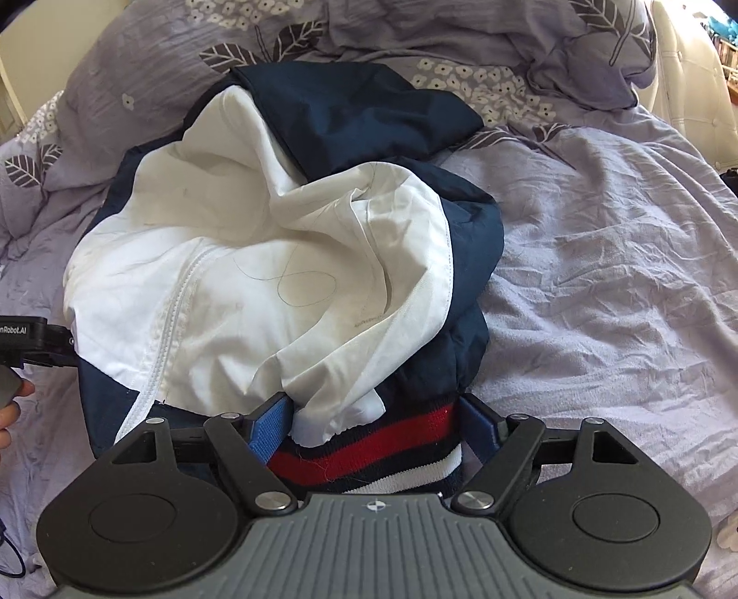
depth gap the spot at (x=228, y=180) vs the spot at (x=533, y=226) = 8 cm
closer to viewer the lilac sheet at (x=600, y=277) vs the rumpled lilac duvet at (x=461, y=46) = the lilac sheet
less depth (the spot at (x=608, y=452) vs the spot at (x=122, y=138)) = the spot at (x=608, y=452)
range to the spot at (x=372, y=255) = 15 cm
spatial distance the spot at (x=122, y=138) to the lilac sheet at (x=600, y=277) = 63 cm
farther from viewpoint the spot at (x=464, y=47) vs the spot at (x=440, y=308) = the spot at (x=464, y=47)
